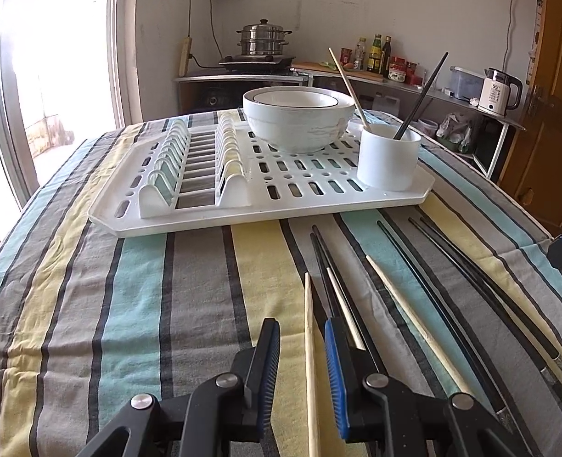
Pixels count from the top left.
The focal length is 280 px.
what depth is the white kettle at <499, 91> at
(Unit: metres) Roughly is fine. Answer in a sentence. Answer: The camera depth at the white kettle at <499, 91> is 0.91 meters.
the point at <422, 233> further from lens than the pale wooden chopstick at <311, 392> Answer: Yes
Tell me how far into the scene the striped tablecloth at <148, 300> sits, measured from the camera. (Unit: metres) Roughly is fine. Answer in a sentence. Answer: The camera depth at the striped tablecloth at <148, 300> is 0.18 meters.
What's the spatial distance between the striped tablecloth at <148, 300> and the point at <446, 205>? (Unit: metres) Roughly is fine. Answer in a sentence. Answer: Between the striped tablecloth at <148, 300> and the point at <446, 205>, the distance is 0.33 meters.
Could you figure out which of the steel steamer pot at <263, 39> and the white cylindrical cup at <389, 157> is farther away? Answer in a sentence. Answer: From the camera's viewpoint, the farther of the steel steamer pot at <263, 39> and the white cylindrical cup at <389, 157> is the steel steamer pot.
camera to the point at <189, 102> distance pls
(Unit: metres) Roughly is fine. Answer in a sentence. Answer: Looking through the camera, the point at <189, 102> is about 1.50 meters away.
